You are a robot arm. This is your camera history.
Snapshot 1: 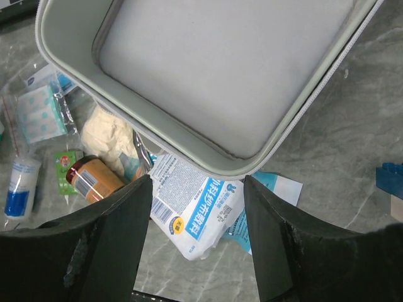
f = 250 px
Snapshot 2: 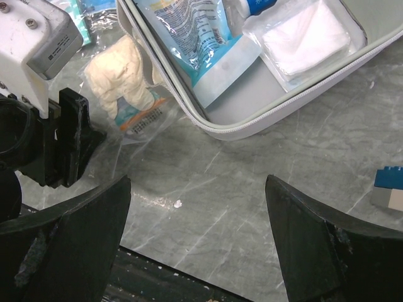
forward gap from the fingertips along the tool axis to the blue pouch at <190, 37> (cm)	19
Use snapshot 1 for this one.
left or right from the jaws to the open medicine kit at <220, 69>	right
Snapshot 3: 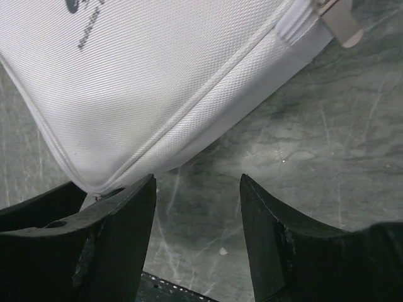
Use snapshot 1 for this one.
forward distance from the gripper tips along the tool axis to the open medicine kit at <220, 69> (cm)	16
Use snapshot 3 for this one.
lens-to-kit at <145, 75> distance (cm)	16
